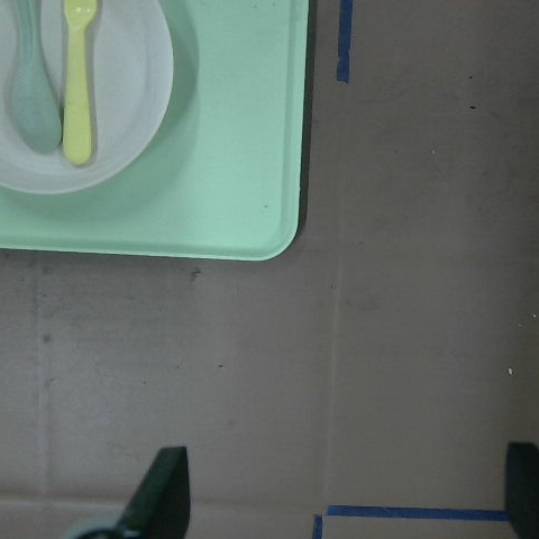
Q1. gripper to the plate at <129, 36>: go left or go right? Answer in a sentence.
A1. In this image, the plate at <129, 36> sits on the gripper's left.

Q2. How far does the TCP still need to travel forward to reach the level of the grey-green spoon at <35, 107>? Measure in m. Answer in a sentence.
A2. The fingertips would draw even with the grey-green spoon at <35, 107> after a forward move of 0.268m.

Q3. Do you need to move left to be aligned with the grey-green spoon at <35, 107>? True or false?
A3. true

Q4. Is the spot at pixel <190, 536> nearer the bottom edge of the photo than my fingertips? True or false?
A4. True.

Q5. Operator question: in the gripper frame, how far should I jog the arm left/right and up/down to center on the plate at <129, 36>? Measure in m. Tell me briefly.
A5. Go 0.154m left and 0.216m up.

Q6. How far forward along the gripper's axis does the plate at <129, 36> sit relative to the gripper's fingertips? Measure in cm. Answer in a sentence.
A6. Along where the gripper points, the separation between its tips and the plate at <129, 36> is 27.4cm.

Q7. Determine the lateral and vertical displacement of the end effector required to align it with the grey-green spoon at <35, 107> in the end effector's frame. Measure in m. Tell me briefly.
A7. Go 0.229m left and 0.161m up.

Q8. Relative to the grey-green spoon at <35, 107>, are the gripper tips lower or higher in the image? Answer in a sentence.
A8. The gripper tips are lower in the image.

